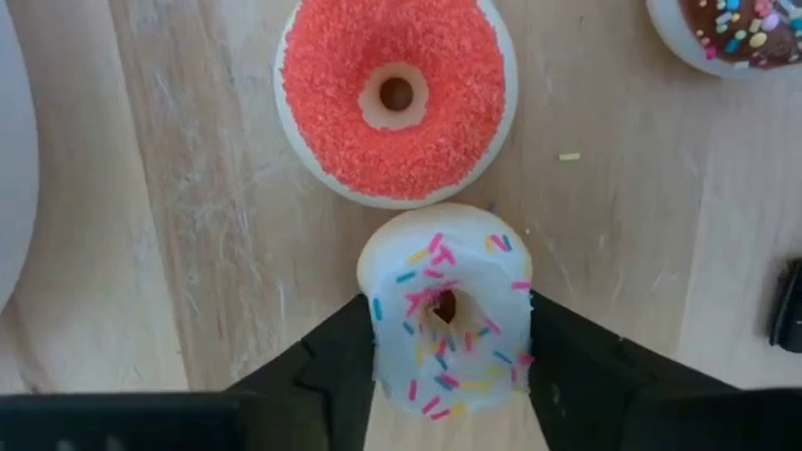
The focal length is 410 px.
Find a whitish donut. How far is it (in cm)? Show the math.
Pixel: (447, 311)
Edge pixels: (373, 323), (528, 295)
Span in pixels = √((528 - 373)² + (323 - 295)²) = 158 px
True span ≈ 3.5 cm
Distance from the camera = focal length · true span / span in pixels = 410 · 3.5 / 158 = 9.1 cm
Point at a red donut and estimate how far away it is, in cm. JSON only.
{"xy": [397, 95], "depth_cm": 7.4}
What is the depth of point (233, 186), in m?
0.099
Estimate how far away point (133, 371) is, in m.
0.112
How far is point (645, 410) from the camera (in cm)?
5.6
